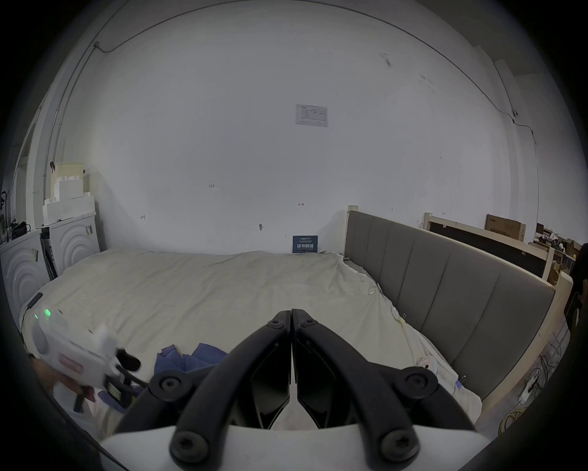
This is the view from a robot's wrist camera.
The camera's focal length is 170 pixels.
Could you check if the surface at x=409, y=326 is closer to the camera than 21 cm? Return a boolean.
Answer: false
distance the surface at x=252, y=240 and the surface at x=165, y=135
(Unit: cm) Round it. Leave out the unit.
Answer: 106
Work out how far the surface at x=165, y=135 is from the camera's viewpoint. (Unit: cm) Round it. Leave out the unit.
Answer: 91
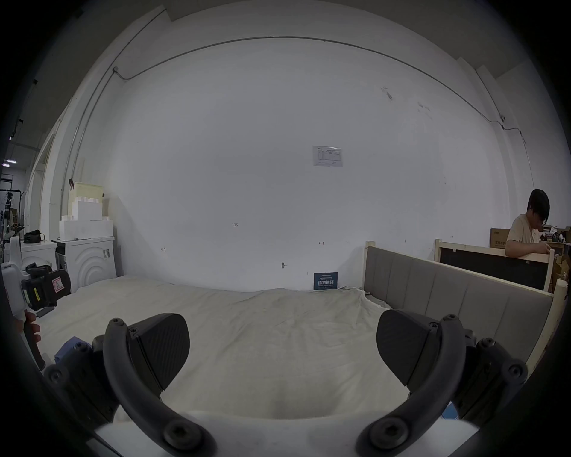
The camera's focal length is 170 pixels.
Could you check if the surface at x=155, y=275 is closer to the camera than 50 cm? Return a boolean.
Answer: false
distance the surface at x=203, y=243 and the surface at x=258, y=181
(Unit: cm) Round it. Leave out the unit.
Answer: 61
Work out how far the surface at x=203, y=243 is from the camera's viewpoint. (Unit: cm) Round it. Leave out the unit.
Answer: 116
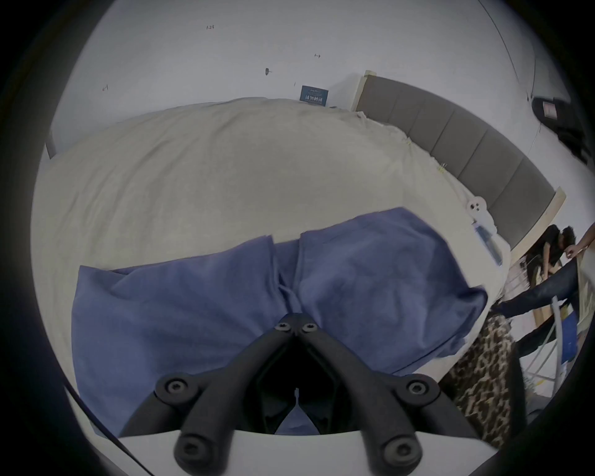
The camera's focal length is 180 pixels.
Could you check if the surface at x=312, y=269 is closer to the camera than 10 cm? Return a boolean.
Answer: false
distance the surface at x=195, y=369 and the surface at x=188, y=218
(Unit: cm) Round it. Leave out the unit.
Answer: 16
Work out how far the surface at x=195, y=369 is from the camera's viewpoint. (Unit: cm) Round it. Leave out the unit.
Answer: 9
